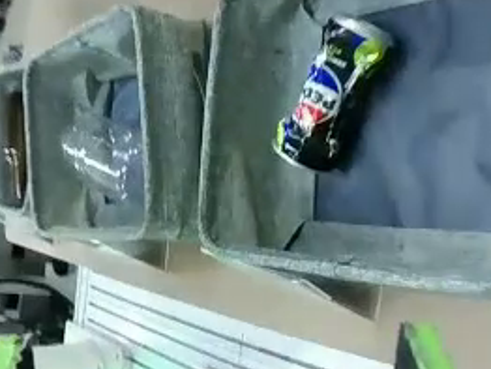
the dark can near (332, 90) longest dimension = 11 cm
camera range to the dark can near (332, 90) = 47 cm
